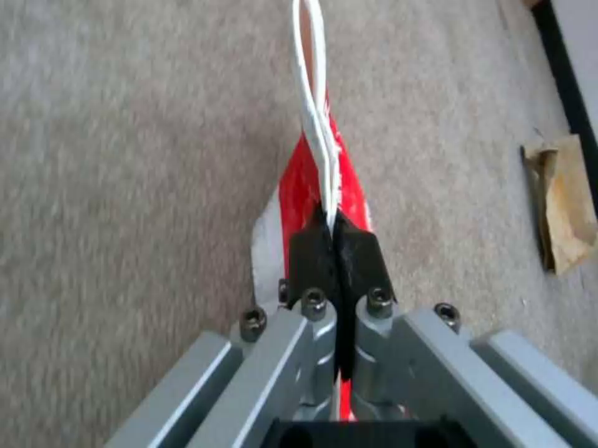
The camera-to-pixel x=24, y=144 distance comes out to 11 cm.
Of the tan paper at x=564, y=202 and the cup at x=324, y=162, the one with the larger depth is the tan paper.
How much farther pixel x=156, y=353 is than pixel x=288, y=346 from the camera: 5 cm.
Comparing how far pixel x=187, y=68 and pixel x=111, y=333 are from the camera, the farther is pixel x=187, y=68.
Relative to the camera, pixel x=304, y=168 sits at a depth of 15 cm.
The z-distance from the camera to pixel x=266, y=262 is 16 cm.
